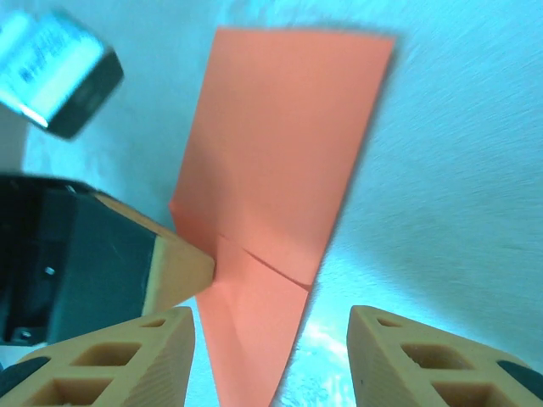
What's the forward offset of the orange sheet at (x=287, y=97) from the fingertips along the tool axis? In millimeters, please. Format: JSON

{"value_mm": 83}

How far across, left or right, is the orange sheet at (x=287, y=97) from the jaws? In millimeters, please. Format: JSON Count right as positive.

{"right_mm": 6}

In the gripper's camera frame: up or down to point at the orange sheet at (x=287, y=97)? Format: JSON

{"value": "up"}

